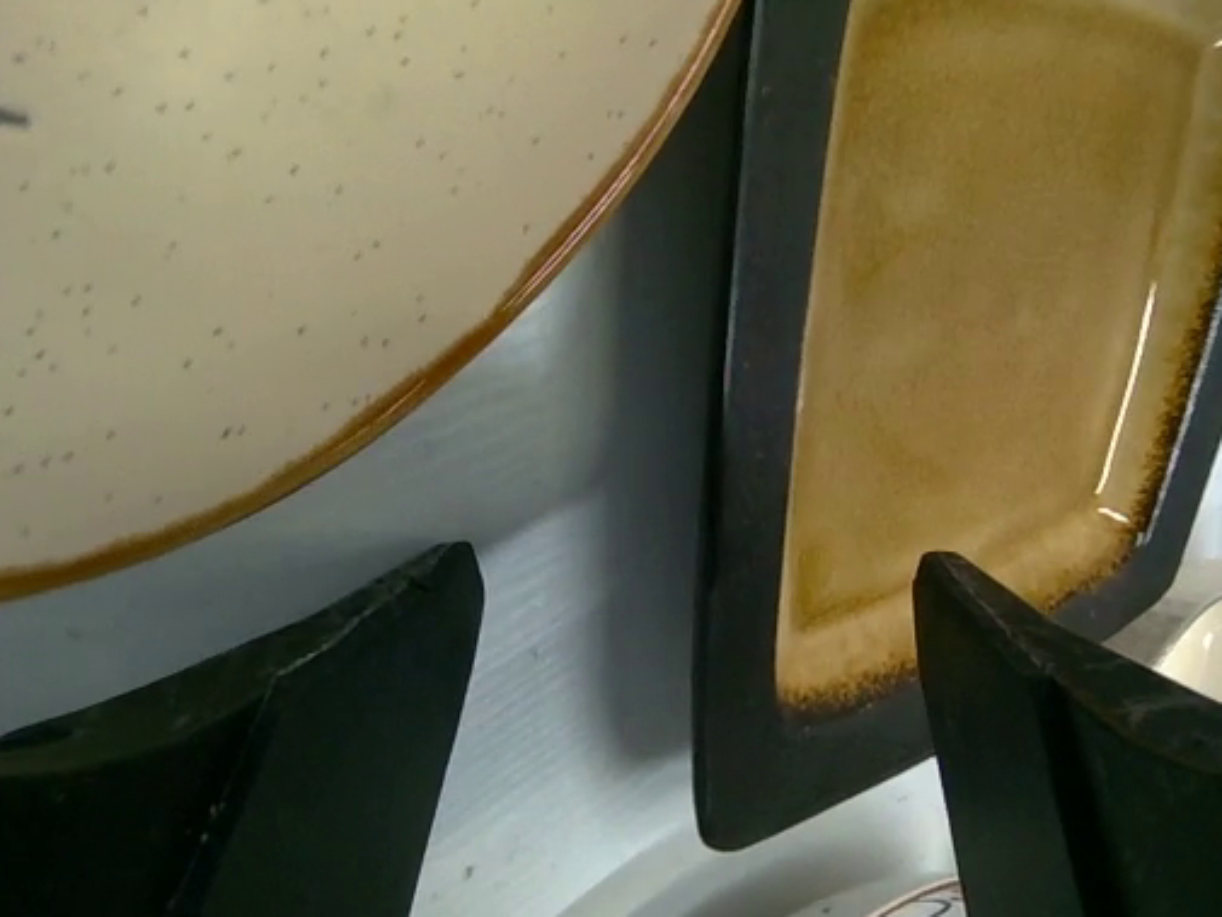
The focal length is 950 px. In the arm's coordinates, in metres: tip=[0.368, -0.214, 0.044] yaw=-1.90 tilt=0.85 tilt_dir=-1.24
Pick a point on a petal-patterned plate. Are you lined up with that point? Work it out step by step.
Petal-patterned plate: at (301, 127)
Where the gripper would land if it went straight down: (599, 516)
Error right in the image ≈ -0.045 m
Error up in the image ≈ 0.068 m
Image right, in the arm's axes = (cos(yaw), sin(yaw)) = (cos(-1.90), sin(-1.90)) = (-0.323, -0.946)
Image up, in the arm's axes = (-sin(yaw), cos(yaw)) = (0.946, -0.323)
Move = error right × image right + error up × image up = -0.045 × (-0.323, -0.946) + 0.068 × (0.946, -0.323) = (0.079, 0.021) m
Goal = tip + move = (0.368, -0.214) + (0.079, 0.021) = (0.447, -0.193) m
Length of the move = √(0.079² + 0.021²) = 0.082 m
Lined up (within 0.02 m)? 0.082 ≥ 0.02, so no
